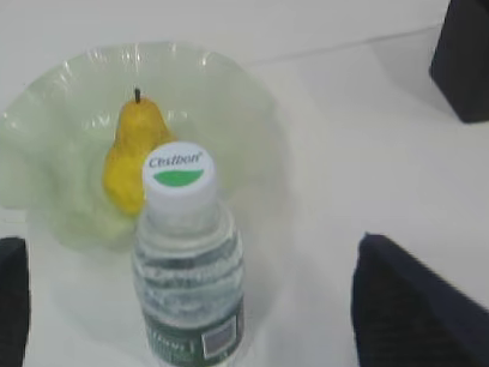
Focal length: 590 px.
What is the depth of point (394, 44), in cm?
57.7
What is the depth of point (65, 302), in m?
0.410
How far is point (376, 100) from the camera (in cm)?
52.6
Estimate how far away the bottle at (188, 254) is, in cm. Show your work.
Actual span ≈ 5.4 cm
Endpoints: (134, 254), (242, 254)
Span in the image = 242 − 134 = 108 px
Depth = focal length × actual span / span in the image = 590 × 5.4 / 108 = 29.5 cm
